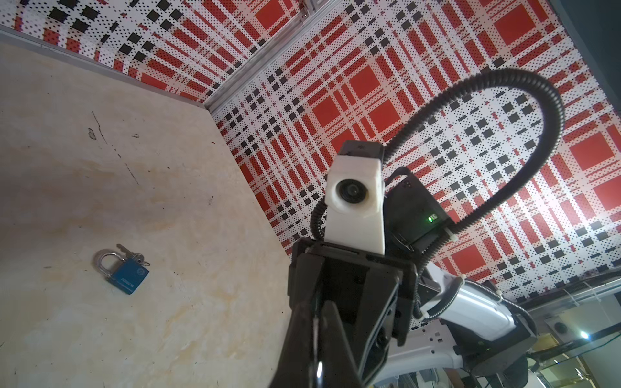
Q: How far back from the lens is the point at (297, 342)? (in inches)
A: 2.8 inches
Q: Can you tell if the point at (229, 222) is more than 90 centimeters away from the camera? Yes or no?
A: no
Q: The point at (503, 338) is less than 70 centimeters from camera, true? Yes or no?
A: yes
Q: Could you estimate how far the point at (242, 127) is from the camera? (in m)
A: 0.784 meters
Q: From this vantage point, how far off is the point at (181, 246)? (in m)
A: 0.411 meters
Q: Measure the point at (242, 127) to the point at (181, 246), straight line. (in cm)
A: 48.6 centimeters
